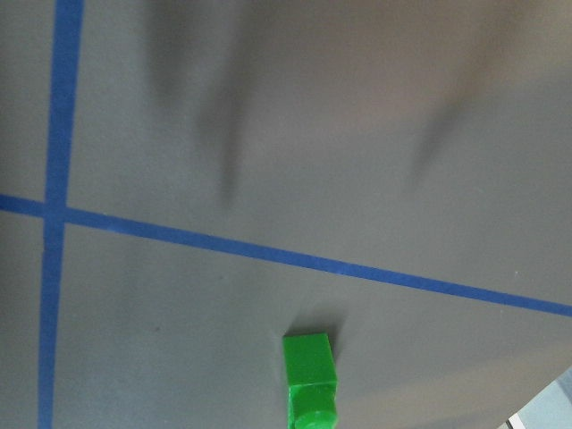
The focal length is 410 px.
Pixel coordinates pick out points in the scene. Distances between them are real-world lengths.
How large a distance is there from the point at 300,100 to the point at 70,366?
0.767ft

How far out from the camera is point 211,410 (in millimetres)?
327

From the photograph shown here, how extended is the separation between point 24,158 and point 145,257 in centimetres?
7.7

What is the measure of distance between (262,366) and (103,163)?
18.6 cm

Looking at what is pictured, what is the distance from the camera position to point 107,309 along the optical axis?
0.249m

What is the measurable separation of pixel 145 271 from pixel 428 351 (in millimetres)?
216

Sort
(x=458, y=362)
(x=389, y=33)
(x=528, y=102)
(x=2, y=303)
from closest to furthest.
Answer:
1. (x=389, y=33)
2. (x=528, y=102)
3. (x=2, y=303)
4. (x=458, y=362)

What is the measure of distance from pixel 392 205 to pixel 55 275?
0.190 meters

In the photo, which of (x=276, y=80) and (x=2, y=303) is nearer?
(x=276, y=80)

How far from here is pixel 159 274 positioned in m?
0.238

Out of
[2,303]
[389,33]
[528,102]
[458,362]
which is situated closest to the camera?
[389,33]

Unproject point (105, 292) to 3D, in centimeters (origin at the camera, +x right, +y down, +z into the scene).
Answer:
(-10.6, 4.6, 24.1)

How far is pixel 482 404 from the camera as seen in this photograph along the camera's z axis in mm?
372

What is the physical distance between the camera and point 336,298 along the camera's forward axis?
0.877 feet

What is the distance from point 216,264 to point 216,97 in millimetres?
99

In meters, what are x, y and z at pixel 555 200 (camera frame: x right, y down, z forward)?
(0.155, -0.007, 0.239)

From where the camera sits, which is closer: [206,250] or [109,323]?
[206,250]

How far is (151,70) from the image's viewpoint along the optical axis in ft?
0.562

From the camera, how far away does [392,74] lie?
0.184 metres

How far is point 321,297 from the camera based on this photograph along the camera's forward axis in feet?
0.868

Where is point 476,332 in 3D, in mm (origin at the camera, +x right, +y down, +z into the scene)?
(141, 89, 306)

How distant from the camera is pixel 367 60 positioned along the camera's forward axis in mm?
179

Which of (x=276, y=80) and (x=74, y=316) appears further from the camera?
(x=74, y=316)
